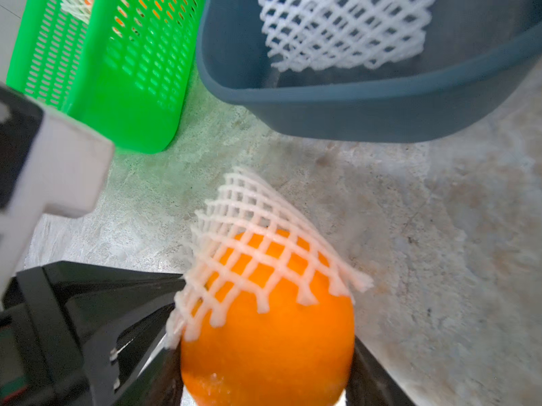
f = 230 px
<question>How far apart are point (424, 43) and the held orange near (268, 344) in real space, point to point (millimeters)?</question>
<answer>166</answer>
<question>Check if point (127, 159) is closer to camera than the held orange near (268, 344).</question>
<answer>no</answer>
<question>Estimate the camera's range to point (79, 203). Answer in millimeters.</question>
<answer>78</answer>
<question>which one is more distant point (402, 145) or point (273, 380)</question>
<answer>point (402, 145)</answer>
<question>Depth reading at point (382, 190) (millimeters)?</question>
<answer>136</answer>
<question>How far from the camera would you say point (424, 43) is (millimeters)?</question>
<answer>137</answer>
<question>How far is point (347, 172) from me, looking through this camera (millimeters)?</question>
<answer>148</answer>
